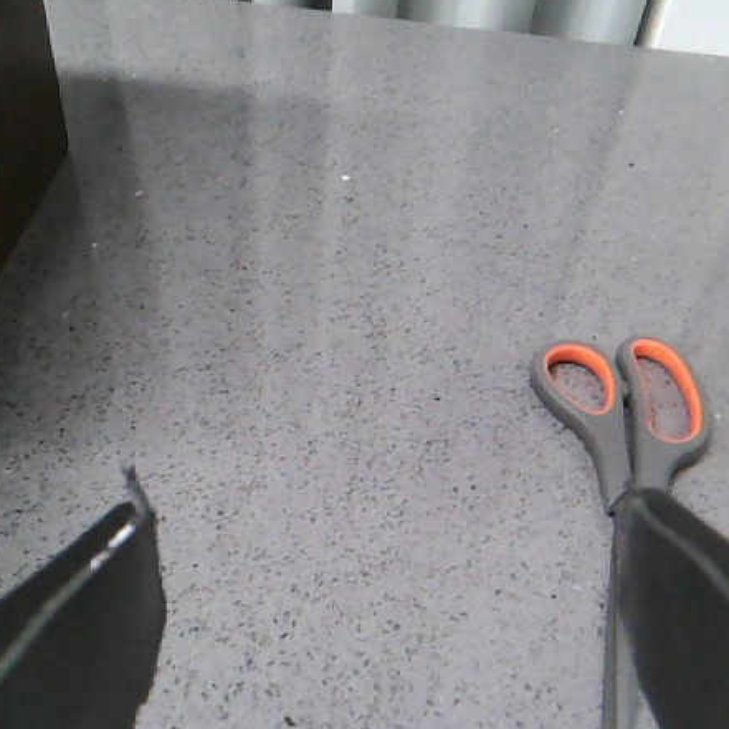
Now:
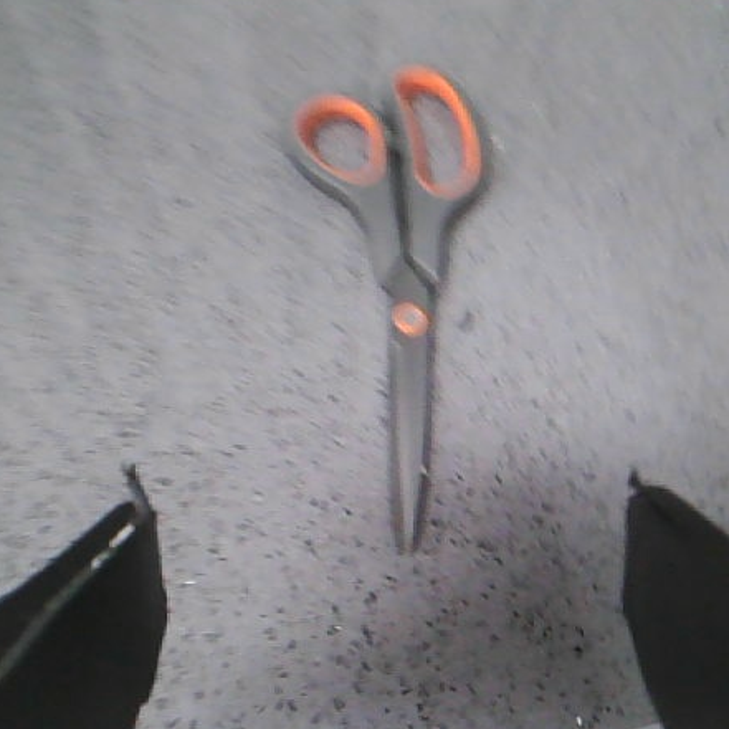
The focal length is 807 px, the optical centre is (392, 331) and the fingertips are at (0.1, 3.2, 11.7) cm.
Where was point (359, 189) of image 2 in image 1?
[594, 419]
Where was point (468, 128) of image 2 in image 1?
[694, 395]
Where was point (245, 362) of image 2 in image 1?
[478, 543]
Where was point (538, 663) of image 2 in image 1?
out of view
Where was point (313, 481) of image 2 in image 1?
[529, 668]
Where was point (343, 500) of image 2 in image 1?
[556, 693]
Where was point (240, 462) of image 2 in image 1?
[464, 628]
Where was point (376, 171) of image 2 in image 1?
[610, 408]
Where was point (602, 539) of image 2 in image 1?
out of view
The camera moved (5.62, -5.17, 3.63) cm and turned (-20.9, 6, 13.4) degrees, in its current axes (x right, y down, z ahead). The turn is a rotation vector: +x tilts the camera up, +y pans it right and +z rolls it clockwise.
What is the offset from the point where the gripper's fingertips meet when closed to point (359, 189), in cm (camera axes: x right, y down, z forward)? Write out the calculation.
Match in image 1: (594, 419)
Lens distortion: small
Corrected for the turn = (594, 419) rotated by (20.9, -6, -13.4) degrees = (492, 82)
Disparity in x = 492 - 359 = 133 px
Pixels from centre = 492 - 392 = 100 px
Depth = (focal length * move right - pixels from centre * move ahead) / disparity = (807 * 5.62 - 100 * 3.63) / 133 = (4535.34 - 363) / 133 = 4172.34 / 133 = 31.4 cm
Right of the camera = (x - centre x) * depth / focal length = (359 - 392) * 31.4 / 807 = -1.3 cm
Down from the camera = (y - centre y) * depth / focal length = (189 - 331) * 31.4 / 807 = -5.5 cm
From the fingertips = (right, down, depth) - fingertips = (-1.3, -5.5, 31.4) - (0.1, 3.2, 11.7) = (-1.4, -8.7, 19.7) cm
Between the fingers? no
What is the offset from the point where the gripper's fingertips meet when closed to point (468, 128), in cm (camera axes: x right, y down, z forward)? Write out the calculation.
Match in image 1: (694, 395)
Lens distortion: small
Corrected for the turn = (694, 395) rotated by (20.9, -6, -13.4) degrees = (586, 34)
Disparity in x = 586 - 468 = 118 px
Pixels from centre = 586 - 392 = 194 px
Depth = (focal length * move right - pixels from centre * move ahead) / disparity = (807 * 5.62 - 194 * 3.63) / 118 = (4535.34 - 704.22) / 118 = 3831.12 / 118 = 32.5 cm
Right of the camera = (x - centre x) * depth / focal length = (468 - 392) * 32.5 / 807 = 3.1 cm
Down from the camera = (y - centre y) * depth / focal length = (128 - 331) * 32.5 / 807 = -8.2 cm
From the fingertips = (right, down, depth) - fingertips = (3.1, -8.2, 32.5) - (0.1, 3.2, 11.7) = (3.0, -11.4, 20.8) cm
Between the fingers? no
